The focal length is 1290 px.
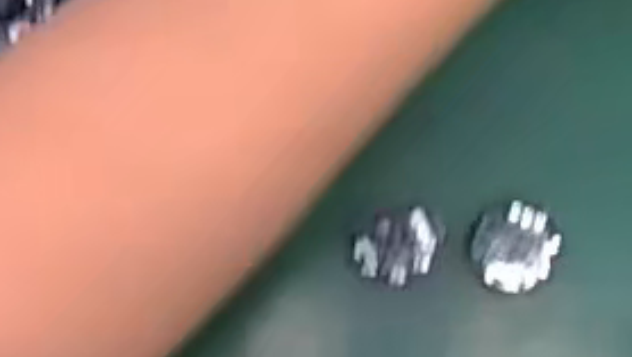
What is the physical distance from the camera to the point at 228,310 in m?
0.531

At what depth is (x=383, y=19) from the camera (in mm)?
310

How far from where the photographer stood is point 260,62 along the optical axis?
0.984ft

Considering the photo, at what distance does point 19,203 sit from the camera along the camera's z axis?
27.2cm

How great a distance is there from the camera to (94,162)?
0.283m

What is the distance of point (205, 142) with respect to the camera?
0.295 meters

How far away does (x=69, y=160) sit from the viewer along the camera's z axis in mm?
280

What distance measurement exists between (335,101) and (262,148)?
0.072ft

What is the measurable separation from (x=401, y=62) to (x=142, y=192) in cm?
7.3

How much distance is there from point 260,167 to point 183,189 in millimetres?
21

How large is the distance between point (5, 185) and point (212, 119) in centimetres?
5.1

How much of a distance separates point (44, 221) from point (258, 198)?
5.5 centimetres

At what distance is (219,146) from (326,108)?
0.029 m

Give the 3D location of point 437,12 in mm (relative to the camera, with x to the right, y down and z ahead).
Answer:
(30, -41, 316)

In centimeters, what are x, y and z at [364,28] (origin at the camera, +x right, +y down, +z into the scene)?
(1.2, -3.6, 30.9)

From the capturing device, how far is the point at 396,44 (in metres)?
0.314

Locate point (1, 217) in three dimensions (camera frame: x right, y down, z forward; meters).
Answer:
(-0.067, 0.008, 0.270)

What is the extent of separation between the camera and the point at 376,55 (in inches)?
12.30
